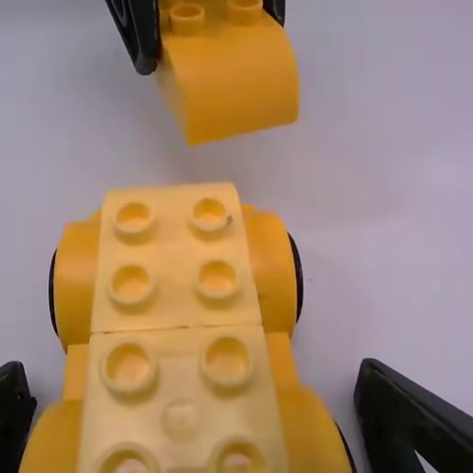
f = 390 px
Prompt: Where is the curved yellow block at [227, 76] relative to my fingertips, in my own frame? [cm] Use signs: + is right and down and forward.
Response: [0.8, -6.8, 3.6]

Prompt: What lateral offset separates the pale yellow block at [181, 399] from the gripper's fingertips? [cm] Use signs: + is right.
Response: -0.2

